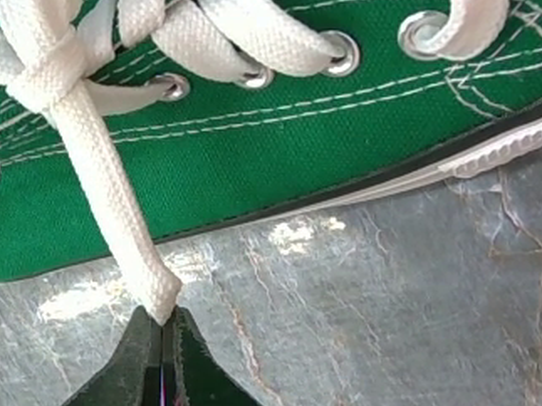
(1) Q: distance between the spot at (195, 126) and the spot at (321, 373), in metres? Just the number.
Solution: 0.090
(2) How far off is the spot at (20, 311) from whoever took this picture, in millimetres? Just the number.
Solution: 254
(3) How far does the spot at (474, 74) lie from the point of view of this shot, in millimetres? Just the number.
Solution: 118
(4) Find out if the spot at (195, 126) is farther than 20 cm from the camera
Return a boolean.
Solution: False
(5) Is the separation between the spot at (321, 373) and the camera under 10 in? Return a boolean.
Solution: True
